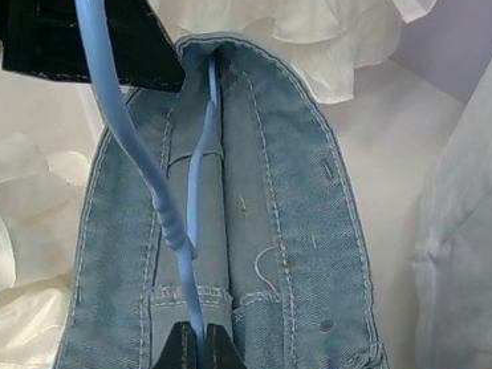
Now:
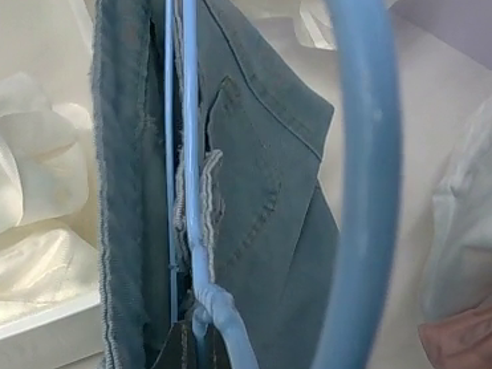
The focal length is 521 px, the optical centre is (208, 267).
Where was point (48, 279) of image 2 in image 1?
[40, 339]
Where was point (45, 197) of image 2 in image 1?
[37, 259]
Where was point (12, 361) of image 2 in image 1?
out of view
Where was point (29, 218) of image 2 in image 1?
[22, 280]
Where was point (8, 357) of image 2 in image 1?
out of view
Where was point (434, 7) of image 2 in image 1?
[428, 54]
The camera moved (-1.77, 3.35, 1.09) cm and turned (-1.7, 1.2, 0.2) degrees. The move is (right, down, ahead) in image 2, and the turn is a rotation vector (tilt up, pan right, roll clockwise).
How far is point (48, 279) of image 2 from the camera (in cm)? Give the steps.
In image 1: (40, 339)
Lens distortion: small
Without the rotation = (40, 339) rotated by (1.7, -1.2, -0.2) degrees = (29, 324)
Parallax in y = 324 − 279 = 45 px
Pixels from centre = 324 − 267 = 57 px
Depth = (focal length × move down − pixels from centre × move ahead) ÷ parallax = (521 × 3.35 − 57 × 1.09) ÷ 45 = (1745.35 − 62.13) ÷ 45 = 1683.22 ÷ 45 = 37.4 cm
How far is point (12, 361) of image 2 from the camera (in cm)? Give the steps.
In image 1: out of view, so can't triangulate
Depth ≈ 40.0 cm
